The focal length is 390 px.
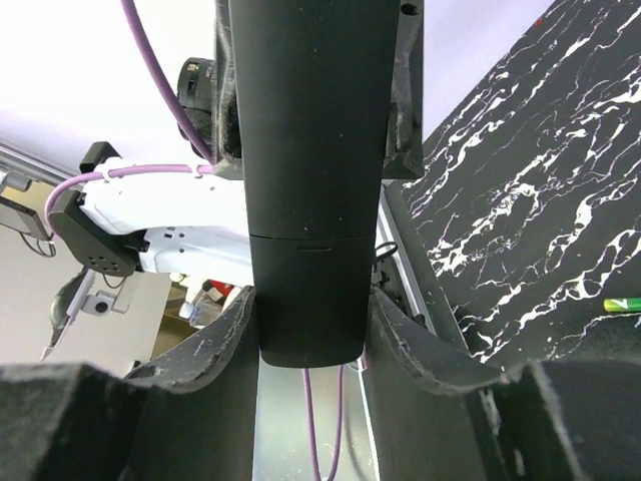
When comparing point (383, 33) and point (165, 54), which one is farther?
point (165, 54)

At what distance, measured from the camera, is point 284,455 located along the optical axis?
0.62 m

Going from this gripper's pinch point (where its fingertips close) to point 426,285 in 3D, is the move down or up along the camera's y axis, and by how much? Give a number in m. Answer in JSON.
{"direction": "down", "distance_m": 0.035}

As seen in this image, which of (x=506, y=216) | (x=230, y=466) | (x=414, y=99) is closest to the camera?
(x=230, y=466)

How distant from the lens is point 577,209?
0.39 metres

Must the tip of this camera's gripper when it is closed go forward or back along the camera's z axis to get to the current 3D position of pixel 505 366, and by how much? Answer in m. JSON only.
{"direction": "forward", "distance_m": 0.239}

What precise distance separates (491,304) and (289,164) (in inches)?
15.43

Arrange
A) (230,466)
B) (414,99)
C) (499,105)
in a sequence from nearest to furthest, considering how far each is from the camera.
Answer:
(230,466) → (414,99) → (499,105)

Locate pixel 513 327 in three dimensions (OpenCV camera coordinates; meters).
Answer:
(0.193, 0.084, 0.398)

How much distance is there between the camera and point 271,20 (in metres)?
0.09

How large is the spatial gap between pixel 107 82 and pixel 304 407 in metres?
0.60

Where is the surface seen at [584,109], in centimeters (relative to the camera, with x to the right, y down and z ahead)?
(29.0, -15.1, 43.3)

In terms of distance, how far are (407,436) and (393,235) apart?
1.882 feet

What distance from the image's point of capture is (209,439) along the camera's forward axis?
0.195ft

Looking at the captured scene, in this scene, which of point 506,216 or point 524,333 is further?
point 506,216

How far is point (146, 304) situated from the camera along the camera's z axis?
7.885ft

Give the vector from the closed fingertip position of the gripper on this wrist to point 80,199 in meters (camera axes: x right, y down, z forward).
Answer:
(-0.222, -0.060, 0.207)

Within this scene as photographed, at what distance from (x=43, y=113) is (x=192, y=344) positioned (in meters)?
0.73

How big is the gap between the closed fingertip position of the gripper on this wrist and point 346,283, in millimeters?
29

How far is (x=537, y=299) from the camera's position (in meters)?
0.39

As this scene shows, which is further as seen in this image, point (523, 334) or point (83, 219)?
point (523, 334)

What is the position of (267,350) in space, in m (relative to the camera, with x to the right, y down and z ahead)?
(-0.017, 0.031, 0.115)

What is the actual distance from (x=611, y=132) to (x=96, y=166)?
515 mm

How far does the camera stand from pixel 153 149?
0.69 m

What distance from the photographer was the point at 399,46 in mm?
127

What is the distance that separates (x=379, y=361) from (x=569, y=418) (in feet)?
0.24

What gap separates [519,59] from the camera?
0.56 meters
